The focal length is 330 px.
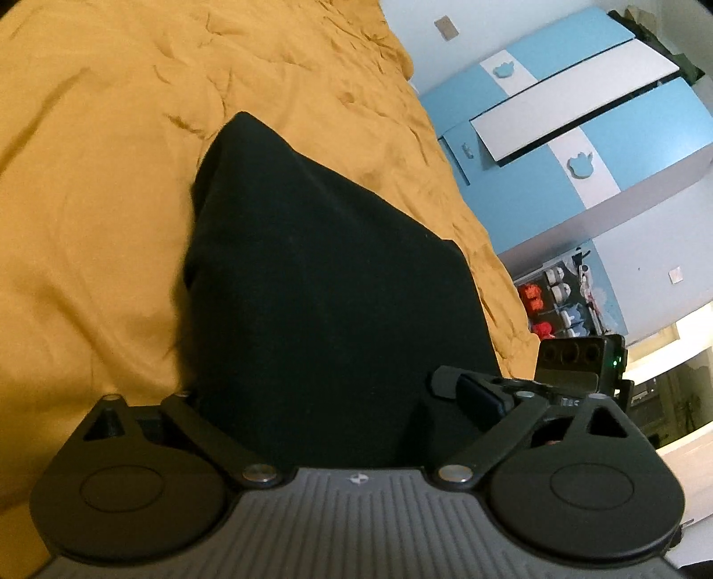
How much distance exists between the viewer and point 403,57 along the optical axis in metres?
1.00

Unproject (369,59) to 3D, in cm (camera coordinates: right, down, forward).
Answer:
(3.4, -55.6, 63.8)

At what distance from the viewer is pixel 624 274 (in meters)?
1.45

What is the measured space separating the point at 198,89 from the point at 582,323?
5.992ft

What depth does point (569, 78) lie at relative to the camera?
123.5 centimetres

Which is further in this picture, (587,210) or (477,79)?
(477,79)

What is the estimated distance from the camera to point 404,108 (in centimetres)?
61.4

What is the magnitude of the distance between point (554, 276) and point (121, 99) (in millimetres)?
1823

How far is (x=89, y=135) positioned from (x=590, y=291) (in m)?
1.92

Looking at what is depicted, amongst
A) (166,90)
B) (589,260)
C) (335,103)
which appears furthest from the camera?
(589,260)

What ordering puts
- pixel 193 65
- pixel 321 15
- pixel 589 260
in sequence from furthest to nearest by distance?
pixel 589 260, pixel 321 15, pixel 193 65

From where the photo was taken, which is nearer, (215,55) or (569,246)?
(215,55)

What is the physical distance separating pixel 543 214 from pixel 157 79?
5.146 feet

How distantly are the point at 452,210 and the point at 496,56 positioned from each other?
1.93 m

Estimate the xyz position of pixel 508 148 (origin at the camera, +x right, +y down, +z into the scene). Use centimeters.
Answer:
(77.5, -74.9, 144.0)

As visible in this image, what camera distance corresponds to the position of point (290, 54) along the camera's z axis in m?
0.27

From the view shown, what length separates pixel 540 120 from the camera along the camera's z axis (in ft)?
4.41

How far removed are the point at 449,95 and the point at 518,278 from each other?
1.21 metres

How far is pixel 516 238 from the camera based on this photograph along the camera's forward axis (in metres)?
1.41

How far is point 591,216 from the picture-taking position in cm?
126.9

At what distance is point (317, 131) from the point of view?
0.23m

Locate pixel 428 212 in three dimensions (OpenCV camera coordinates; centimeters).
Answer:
(8.2, -9.4, 35.8)
